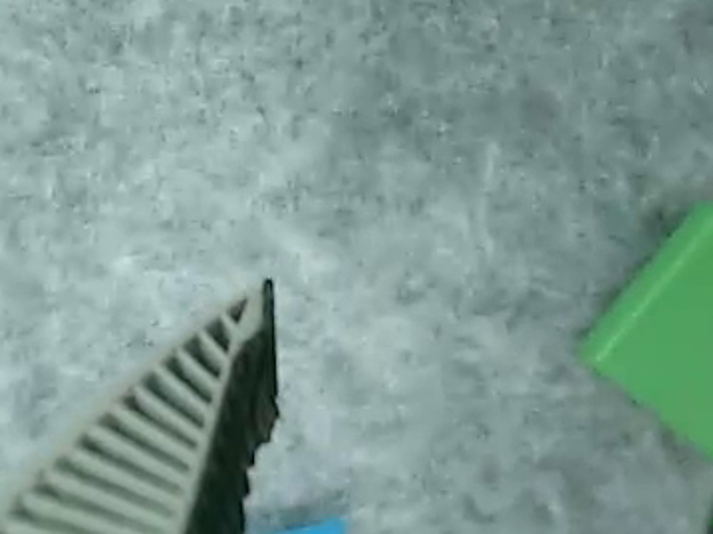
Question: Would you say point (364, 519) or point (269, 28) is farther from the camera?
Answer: point (364, 519)

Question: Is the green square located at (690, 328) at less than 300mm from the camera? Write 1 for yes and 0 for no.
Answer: 1

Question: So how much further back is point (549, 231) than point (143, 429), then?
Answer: 55mm

